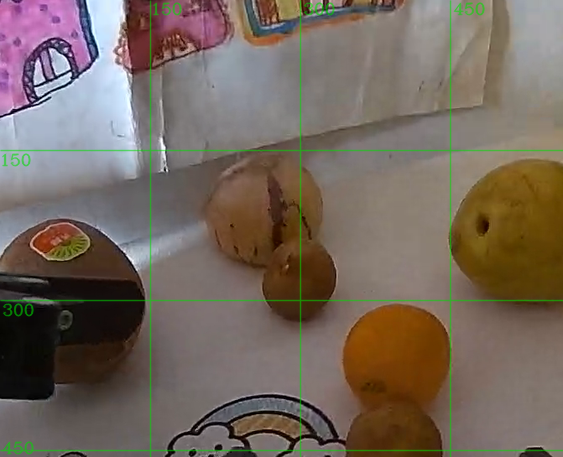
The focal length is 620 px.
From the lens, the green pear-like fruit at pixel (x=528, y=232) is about 19.6 centimeters away.
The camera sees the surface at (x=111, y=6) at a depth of 23.1 centimeters.
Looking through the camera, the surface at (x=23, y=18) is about 22.2 centimeters away.
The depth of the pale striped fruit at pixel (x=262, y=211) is 24.2 centimeters.
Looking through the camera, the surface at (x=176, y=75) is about 25.4 centimeters away.
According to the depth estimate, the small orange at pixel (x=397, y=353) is 17.4 centimeters from the camera.
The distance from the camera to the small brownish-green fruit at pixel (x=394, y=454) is 15.1 centimeters.
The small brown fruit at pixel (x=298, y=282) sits 22.2 centimeters from the camera.
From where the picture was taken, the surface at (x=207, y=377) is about 20.9 centimeters away.
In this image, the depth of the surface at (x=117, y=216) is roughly 27.7 centimeters.
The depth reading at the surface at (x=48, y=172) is 24.8 centimeters.
